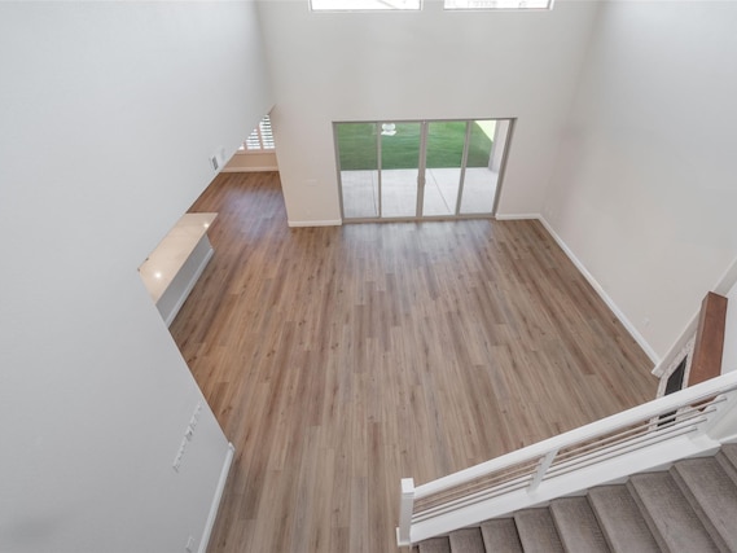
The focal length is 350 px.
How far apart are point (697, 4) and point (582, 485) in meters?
4.38

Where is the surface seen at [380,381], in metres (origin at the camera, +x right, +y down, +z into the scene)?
(0.14, 1.21, 4.07)

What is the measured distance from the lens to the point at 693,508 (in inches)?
75.6

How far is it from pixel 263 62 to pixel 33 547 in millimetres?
5206

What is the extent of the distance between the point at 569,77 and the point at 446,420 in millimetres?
5272

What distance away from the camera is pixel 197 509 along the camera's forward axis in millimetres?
2816

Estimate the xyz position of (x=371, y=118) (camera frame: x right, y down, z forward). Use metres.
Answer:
(0.05, -2.50, 5.63)

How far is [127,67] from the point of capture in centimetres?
214

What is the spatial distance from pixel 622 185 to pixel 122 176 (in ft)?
17.1

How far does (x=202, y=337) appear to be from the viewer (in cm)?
472

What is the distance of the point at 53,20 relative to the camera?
1693mm

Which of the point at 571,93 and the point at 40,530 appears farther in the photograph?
the point at 571,93

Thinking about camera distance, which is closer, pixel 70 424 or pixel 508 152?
pixel 70 424

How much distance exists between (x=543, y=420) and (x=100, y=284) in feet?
12.8

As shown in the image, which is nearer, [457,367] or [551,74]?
[457,367]

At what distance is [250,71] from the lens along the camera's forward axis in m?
4.32

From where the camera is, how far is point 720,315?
2.94 meters

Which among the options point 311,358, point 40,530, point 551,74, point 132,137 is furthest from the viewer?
point 551,74

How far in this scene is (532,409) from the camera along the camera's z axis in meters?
3.69

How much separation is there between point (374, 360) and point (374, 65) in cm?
419

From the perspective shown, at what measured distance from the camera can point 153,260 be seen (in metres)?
4.99

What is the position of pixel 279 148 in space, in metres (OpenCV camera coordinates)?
(-1.47, -2.13, 5.97)

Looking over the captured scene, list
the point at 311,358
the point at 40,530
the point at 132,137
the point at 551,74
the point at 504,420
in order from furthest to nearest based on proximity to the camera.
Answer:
the point at 551,74
the point at 311,358
the point at 504,420
the point at 132,137
the point at 40,530
